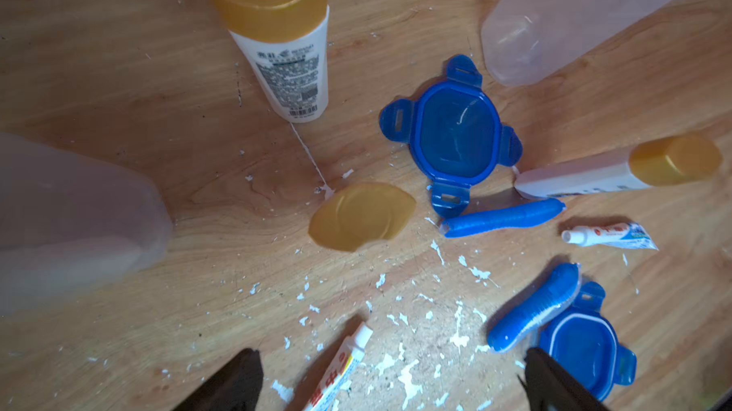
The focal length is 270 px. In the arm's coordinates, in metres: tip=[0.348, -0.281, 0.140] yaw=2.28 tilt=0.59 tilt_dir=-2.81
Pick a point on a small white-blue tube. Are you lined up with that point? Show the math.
Small white-blue tube: at (322, 393)
Where the gripper would land: (354, 288)
Error right in the picture ≈ -0.023 m
Error up in the picture ≈ -0.061 m
Picture right, in the arm's axes = (cos(yaw), sin(yaw)) = (cos(2.28), sin(2.28)) = (-0.651, 0.759)
Picture up, in the arm's axes = (-sin(yaw), cos(yaw)) = (-0.759, -0.651)
Move = error right * picture right + error up * picture up = -0.023 * (-0.651, 0.759) + (-0.061) * (-0.759, -0.651) = (0.061, 0.022) m
New position = tip + move = (0.348, -0.281) + (0.061, 0.022) = (0.409, -0.259) m
Length of the move = sqrt(0.061^2 + 0.022^2) = 0.065 m
Lined up (within 0.02 m)? 0.065 >= 0.02, so no
